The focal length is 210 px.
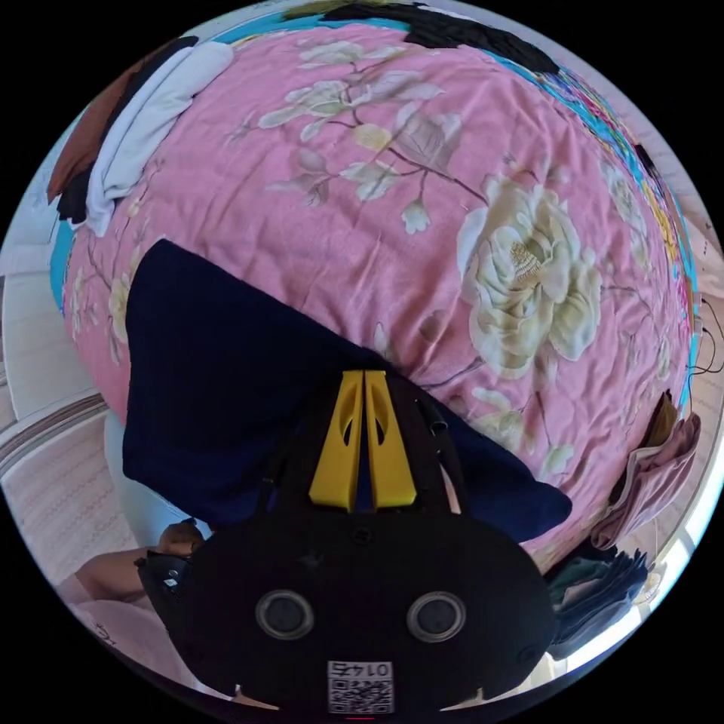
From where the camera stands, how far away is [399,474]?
65 mm

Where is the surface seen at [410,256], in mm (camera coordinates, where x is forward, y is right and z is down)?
(127, 32, -76)

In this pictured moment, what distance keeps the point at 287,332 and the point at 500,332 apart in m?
0.149

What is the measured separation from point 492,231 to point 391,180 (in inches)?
3.27

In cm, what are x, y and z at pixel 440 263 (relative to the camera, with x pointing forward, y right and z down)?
(12.7, 5.2, -7.2)

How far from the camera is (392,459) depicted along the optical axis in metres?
0.070

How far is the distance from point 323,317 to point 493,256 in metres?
0.131

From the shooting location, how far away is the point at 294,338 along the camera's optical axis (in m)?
0.132

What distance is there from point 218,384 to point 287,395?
0.057m

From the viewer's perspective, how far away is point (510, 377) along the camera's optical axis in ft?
0.445

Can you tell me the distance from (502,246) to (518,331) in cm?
6.4

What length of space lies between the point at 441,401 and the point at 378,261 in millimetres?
104

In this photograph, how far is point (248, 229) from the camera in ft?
0.403

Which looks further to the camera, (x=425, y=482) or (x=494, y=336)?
(x=494, y=336)

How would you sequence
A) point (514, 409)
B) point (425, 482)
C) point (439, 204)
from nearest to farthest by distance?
point (425, 482) < point (439, 204) < point (514, 409)

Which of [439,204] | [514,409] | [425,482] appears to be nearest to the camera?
[425,482]

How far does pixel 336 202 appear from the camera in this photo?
121 millimetres

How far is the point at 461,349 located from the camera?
134 millimetres

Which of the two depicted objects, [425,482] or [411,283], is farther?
[411,283]

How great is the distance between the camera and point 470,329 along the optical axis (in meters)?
0.133

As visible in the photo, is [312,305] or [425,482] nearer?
[425,482]

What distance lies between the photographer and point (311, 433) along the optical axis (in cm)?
7.9

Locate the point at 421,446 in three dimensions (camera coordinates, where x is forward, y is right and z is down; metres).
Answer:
(0.073, 0.021, 0.028)
